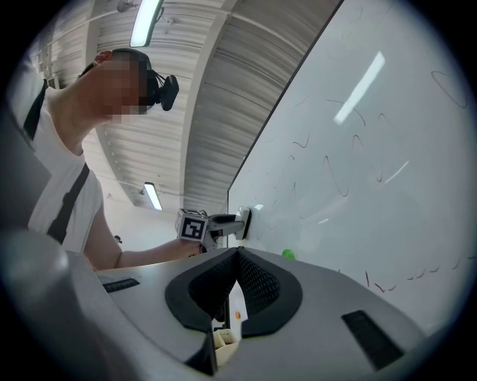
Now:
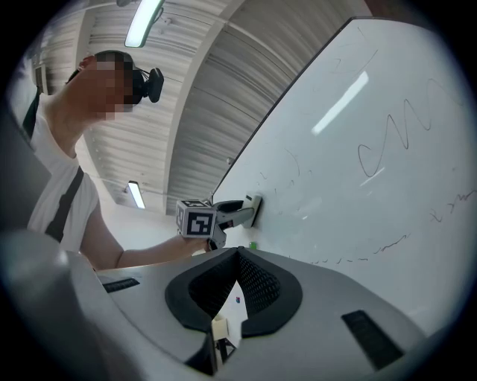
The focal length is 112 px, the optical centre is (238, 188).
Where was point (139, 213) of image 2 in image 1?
[157, 215]
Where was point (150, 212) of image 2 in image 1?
[168, 214]
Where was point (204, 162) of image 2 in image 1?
[220, 161]
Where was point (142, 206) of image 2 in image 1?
[159, 208]
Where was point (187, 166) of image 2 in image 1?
[203, 166]
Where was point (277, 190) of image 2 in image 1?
[332, 155]
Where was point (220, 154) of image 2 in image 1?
[236, 152]
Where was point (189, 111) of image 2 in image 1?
[202, 108]
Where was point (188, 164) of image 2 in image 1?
[204, 164]
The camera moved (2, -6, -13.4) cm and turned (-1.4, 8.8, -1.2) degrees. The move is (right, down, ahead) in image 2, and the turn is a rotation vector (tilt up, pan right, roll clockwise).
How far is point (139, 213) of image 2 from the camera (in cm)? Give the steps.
Same point in image 1: (157, 215)
Lens distortion: too large to triangulate
Depth by eye ≈ 295.6 cm
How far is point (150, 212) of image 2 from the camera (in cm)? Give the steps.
Same point in image 1: (168, 214)
Lens distortion: too large to triangulate
Depth by eye ≈ 320.1 cm
